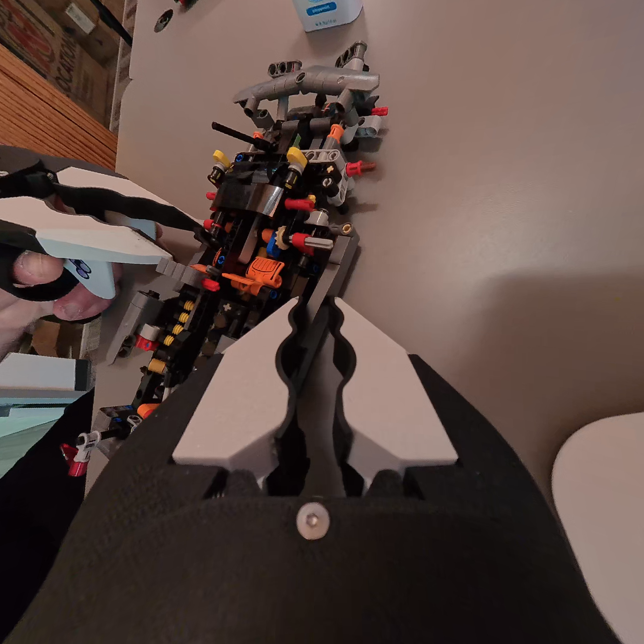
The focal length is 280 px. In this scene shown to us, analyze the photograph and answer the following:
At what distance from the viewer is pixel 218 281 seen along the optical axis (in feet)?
0.508

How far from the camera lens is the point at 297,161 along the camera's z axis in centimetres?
14.4

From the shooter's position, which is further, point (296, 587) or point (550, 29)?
point (550, 29)

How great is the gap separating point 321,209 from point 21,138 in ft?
1.520

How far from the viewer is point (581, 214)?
0.425 ft

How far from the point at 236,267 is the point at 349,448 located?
12.2 centimetres

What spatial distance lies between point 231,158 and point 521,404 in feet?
0.875

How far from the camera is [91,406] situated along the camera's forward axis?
375 millimetres

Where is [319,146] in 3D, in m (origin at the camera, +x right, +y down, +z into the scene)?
(-0.002, -0.104, 0.169)

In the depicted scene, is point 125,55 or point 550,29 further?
point 125,55

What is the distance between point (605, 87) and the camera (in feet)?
0.452

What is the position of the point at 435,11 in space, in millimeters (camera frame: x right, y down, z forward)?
(74, -205, 189)

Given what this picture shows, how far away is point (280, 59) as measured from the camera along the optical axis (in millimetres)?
246

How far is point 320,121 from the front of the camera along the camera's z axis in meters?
0.166

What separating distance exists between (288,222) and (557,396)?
147 mm

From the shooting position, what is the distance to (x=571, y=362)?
0.388ft

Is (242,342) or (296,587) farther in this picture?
(242,342)
